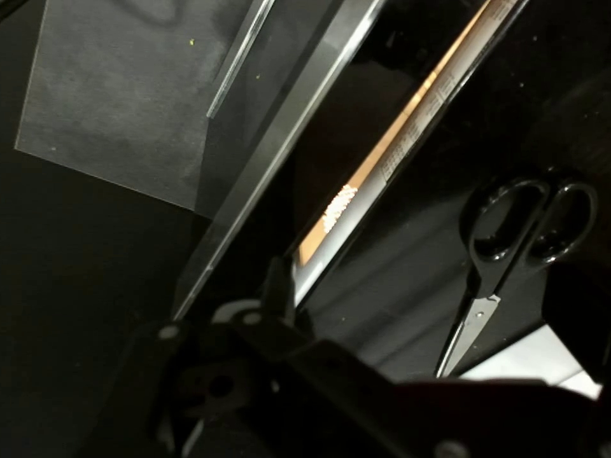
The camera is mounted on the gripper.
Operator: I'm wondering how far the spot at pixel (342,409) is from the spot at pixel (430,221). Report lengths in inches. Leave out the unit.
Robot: 5.7
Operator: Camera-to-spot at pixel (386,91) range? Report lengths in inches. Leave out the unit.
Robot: 6.6
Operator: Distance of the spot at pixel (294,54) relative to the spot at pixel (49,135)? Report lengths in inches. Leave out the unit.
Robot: 15.3
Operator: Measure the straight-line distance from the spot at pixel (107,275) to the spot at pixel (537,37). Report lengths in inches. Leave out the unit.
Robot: 16.8
